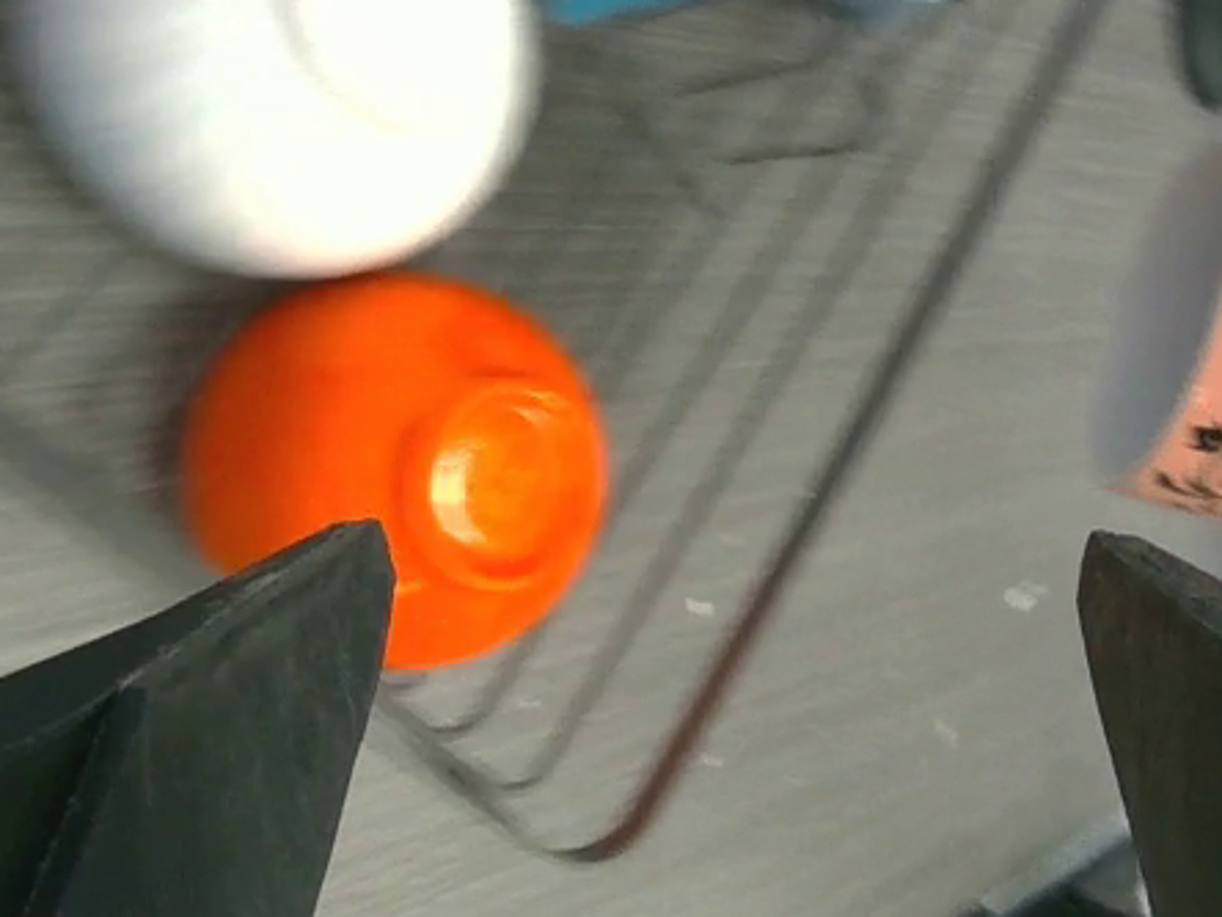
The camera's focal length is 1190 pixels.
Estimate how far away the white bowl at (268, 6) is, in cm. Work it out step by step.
Physical span: about 11.4 cm
Opposite edges: (9, 30), (532, 30)
Span in pixels = 532 - 9 = 523 px
Depth = focal length * physical span / span in pixels = 1190 * 11.4 / 523 = 25.9 cm
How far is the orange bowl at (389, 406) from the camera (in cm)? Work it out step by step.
Physical span: about 10.3 cm
Opposite edges: (222, 353), (581, 563)
Span in pixels = sqrt((581 - 222)^2 + (563 - 353)^2) = 416 px
Depth = focal length * physical span / span in pixels = 1190 * 10.3 / 416 = 29.5 cm
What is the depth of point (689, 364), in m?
0.444
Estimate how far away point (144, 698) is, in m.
0.090
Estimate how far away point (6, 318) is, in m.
0.283
